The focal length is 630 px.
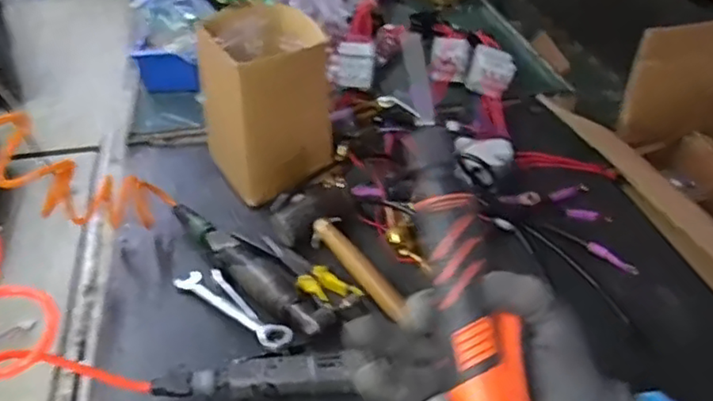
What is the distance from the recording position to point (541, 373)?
0.380 m

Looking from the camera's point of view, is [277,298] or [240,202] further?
[240,202]

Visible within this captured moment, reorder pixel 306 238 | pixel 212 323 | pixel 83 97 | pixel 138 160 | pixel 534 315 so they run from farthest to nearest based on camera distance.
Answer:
pixel 83 97
pixel 138 160
pixel 306 238
pixel 212 323
pixel 534 315

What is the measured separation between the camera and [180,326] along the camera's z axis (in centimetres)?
70.0

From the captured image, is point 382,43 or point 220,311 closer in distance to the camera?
point 220,311

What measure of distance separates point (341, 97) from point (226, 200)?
30.9 centimetres

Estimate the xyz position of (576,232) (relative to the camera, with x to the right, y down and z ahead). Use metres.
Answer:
(0.279, 0.041, 0.792)

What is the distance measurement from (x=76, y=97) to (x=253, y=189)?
48.4 cm

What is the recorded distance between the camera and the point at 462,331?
0.366 metres

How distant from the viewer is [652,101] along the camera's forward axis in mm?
1107

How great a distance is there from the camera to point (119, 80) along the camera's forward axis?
3.893 ft

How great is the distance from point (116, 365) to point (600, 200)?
65.3 centimetres

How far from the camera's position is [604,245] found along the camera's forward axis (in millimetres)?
781

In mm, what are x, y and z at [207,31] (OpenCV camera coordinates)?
(-193, -219, 811)

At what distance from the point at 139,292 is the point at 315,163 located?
0.939 ft

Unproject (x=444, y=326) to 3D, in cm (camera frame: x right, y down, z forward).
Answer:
(5.4, 7.8, 38.8)

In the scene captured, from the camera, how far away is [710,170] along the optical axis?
3.458 feet

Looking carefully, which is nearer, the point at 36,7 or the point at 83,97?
the point at 83,97

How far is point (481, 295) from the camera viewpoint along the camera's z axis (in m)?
0.377

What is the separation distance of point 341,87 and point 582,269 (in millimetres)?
525

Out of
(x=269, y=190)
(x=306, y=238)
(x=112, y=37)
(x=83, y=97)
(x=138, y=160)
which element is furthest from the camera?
(x=112, y=37)

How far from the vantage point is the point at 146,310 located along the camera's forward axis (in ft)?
2.389

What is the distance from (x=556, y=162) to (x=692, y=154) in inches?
14.05
